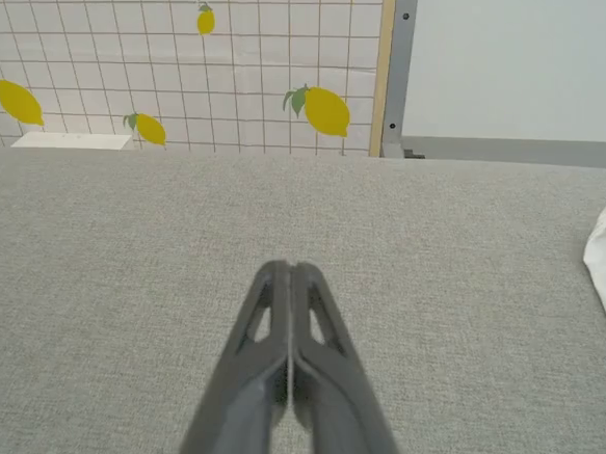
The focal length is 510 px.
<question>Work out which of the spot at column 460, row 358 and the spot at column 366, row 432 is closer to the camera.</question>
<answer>the spot at column 366, row 432</answer>
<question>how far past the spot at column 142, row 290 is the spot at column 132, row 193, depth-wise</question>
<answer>8.8cm</answer>
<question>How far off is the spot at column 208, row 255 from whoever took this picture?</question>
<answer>30.5cm</answer>
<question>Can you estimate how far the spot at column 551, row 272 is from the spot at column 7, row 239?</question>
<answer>33.2cm</answer>
